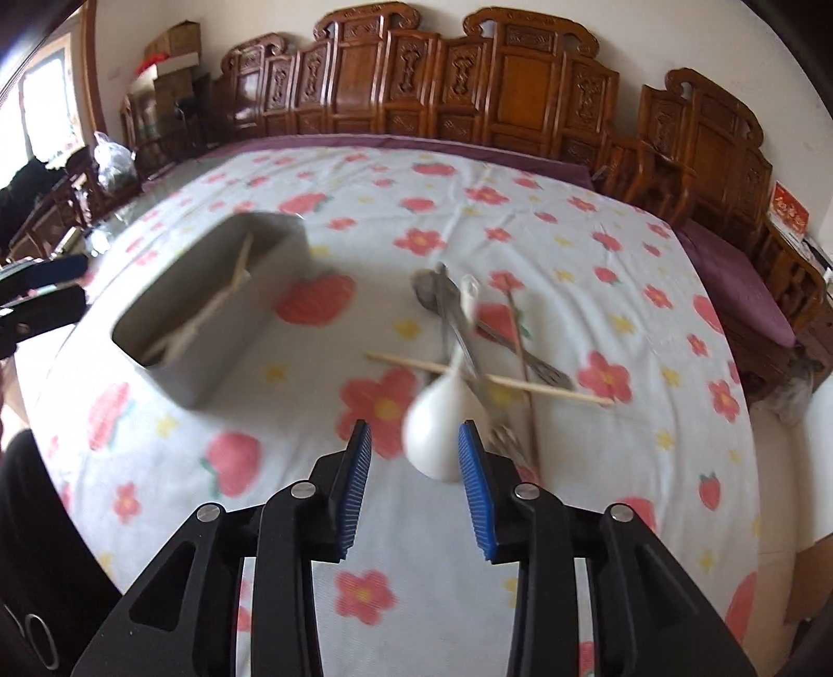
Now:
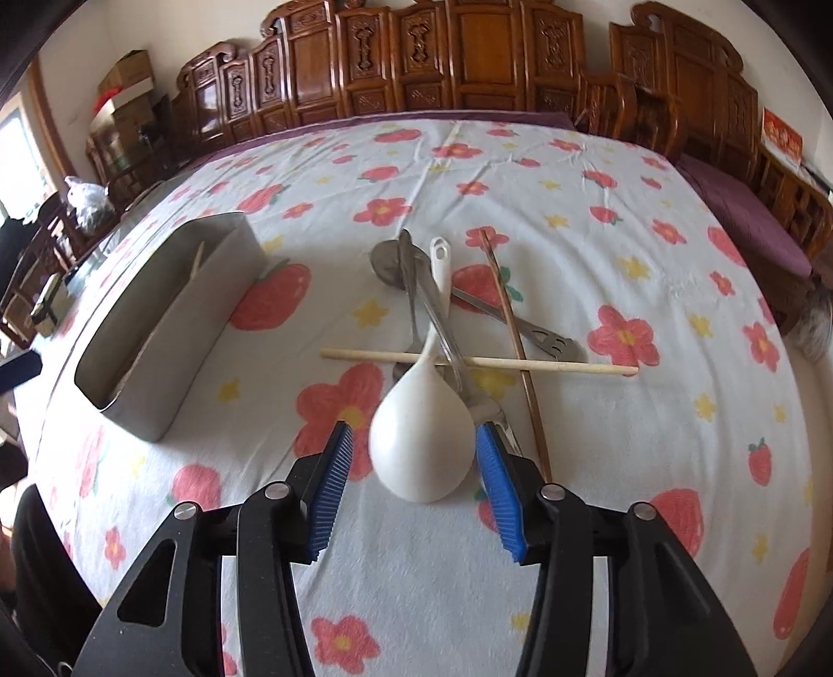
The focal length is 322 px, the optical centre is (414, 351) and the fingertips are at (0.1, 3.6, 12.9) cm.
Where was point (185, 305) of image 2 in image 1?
[245, 291]
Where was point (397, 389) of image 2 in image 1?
[428, 391]
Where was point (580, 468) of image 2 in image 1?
[560, 472]
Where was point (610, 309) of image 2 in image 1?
[598, 354]
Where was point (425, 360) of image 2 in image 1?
[455, 373]
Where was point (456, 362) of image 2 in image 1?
[477, 377]
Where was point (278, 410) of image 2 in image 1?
[323, 396]
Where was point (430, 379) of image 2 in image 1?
[458, 387]
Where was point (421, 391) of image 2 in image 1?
[450, 396]
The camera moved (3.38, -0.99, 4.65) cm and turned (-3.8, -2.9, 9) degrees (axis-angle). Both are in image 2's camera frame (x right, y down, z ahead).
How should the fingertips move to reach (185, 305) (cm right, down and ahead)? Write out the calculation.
In image 1: (245, 291)
Lens distortion: too large to triangulate
Estimated depth ~ 18.5 cm
Right of the camera ~ -16.4 cm
Down from the camera ~ -3.3 cm
Offset = (right, down, depth) - fingertips = (-16.4, -3.3, 18.5) - (0.1, 3.6, 12.9) = (-16.5, -6.9, 5.6) cm
Would the fingertips close on that exact spot? no
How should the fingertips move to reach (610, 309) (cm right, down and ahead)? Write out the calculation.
In image 1: (598, 354)
Lens distortion: too large to triangulate
Estimated depth ~ 19.5 cm
Right of the camera ~ 13.8 cm
Down from the camera ~ -3.0 cm
Offset = (right, down, depth) - fingertips = (13.8, -3.0, 19.5) - (0.1, 3.6, 12.9) = (13.7, -6.6, 6.6) cm
Would the fingertips close on that exact spot? no
